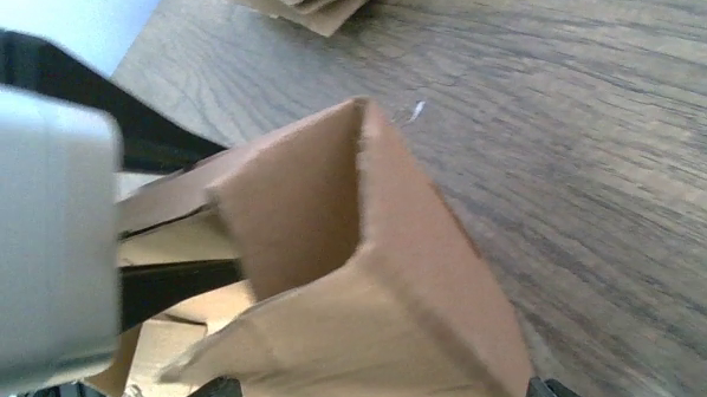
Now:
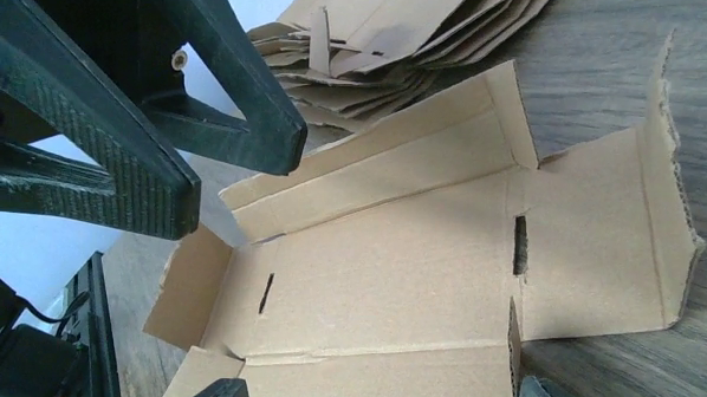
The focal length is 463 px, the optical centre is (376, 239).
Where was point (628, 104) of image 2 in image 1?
[662, 16]
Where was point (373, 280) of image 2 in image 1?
hidden
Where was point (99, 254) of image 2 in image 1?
hidden
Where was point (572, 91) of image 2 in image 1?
out of view
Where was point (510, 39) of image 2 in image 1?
out of view
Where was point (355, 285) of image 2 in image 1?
hidden
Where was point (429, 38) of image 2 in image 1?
out of view
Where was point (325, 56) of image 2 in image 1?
out of view
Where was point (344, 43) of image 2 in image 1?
out of view
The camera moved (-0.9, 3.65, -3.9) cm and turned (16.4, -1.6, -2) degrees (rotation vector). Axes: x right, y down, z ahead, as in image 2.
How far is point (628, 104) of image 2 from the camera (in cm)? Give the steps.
Same point in image 1: (662, 16)
Lens distortion: small
With the camera's turn undone = (662, 16) rotated by (-16.4, 1.6, 2) degrees = (660, 170)
Disparity in y = 170 - 104 = 66 px
Pixels from centre = 170 - 239 = -69 px
Depth = (focal length * move down - pixels from centre * move ahead) / disparity = (463 * 3.65 - (-69) * (-3.9)) / 66 = (1689.95 - 269.1) / 66 = 1420.85 / 66 = 21.5 cm
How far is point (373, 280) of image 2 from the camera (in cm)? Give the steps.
Same point in image 1: hidden, so can't triangulate
Estimated depth ~ 25.7 cm
